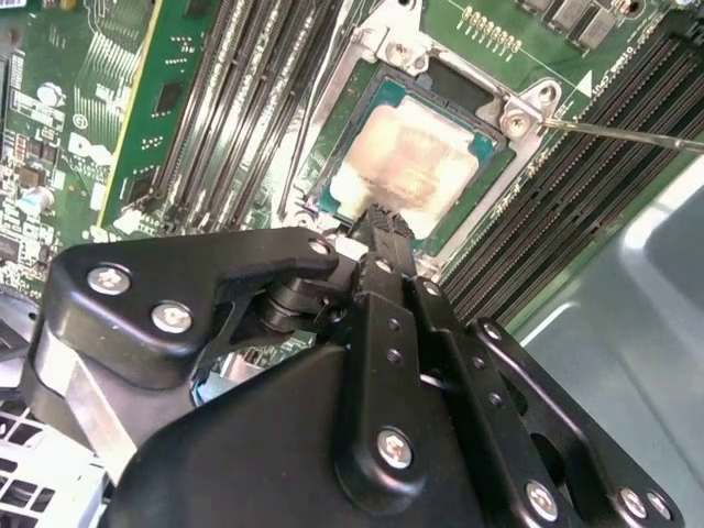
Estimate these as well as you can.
Q: Is pixel (442, 167) nearer than 20 cm to the camera or not?
A: No
B: Yes
A: B
Q: Farther one, pixel (252, 21) or pixel (24, 161)?
A: pixel (252, 21)
B: pixel (24, 161)
A: B
Q: Need the farther of pixel (524, 470) and pixel (613, 208) from the camera.
A: pixel (524, 470)
B: pixel (613, 208)
A: B
